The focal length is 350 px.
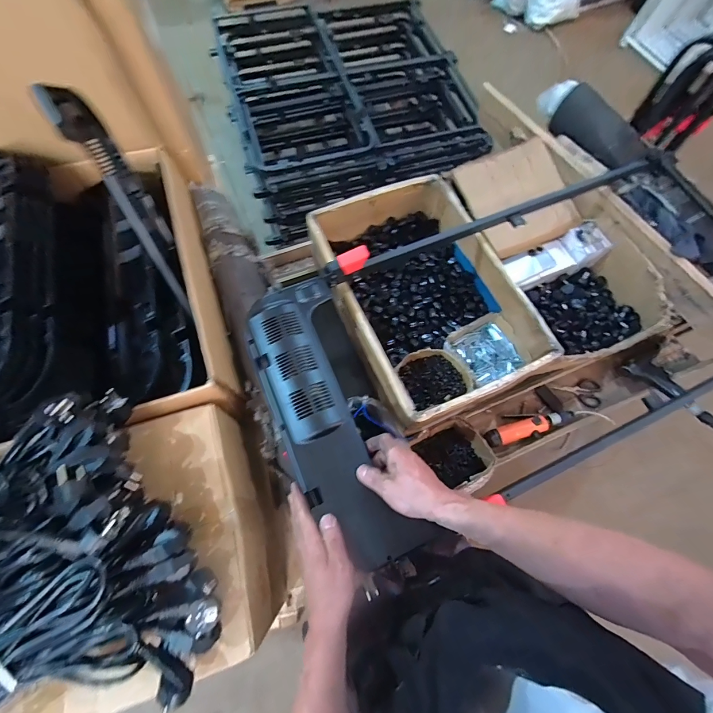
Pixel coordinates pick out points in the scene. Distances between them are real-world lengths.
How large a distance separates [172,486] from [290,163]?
1240 millimetres

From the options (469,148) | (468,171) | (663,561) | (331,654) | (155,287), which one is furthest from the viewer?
(469,148)

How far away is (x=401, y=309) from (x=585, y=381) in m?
0.499

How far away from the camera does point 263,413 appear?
0.589 metres

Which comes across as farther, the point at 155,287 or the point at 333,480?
the point at 155,287

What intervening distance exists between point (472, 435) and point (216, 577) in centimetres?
54.4

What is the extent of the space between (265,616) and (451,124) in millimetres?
2204

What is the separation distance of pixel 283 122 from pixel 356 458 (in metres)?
1.727

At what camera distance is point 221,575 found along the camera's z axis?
468mm

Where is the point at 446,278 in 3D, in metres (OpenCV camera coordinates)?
(0.222, -0.194, 0.859)

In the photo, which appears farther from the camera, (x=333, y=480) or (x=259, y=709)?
(x=259, y=709)

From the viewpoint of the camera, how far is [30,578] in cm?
41.2

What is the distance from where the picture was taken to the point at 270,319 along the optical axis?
60.1cm

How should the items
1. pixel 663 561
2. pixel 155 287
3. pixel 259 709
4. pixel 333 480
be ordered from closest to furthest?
pixel 663 561 < pixel 333 480 < pixel 155 287 < pixel 259 709

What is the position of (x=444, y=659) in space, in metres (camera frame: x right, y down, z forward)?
(0.089, 0.306, 0.349)

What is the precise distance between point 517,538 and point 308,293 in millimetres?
494

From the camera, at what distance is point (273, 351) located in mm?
591

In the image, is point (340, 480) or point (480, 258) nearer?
point (340, 480)

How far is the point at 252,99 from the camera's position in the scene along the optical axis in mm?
1545

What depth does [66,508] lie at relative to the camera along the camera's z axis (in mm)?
388

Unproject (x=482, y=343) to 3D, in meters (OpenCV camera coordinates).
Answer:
(0.301, -0.030, 0.827)

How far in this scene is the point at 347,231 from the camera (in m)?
0.892

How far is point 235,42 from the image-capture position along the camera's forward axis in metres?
1.697
